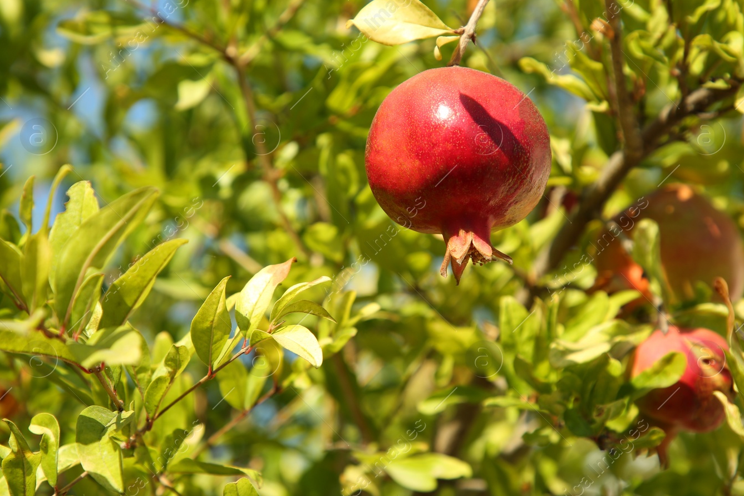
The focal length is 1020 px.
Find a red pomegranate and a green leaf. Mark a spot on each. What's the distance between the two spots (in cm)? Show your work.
Red pomegranate: pixel (457, 160), depth ≈ 39.2 cm
Green leaf: pixel (4, 338), depth ≈ 36.9 cm
Offset in the image plane ≈ 17.9 cm
Depth offset = 39.2 - 36.9 = 2.3 cm
Straight-line distance = sqrt(offset in the image plane^2 + depth offset^2) = sqrt(17.9^2 + 2.3^2) = 18.0 cm
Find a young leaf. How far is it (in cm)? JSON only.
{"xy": [97, 245], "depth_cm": 36.9}
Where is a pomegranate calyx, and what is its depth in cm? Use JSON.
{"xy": [468, 252], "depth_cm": 41.5}
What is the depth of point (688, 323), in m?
0.548
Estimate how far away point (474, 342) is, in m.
0.538
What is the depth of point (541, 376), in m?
0.497
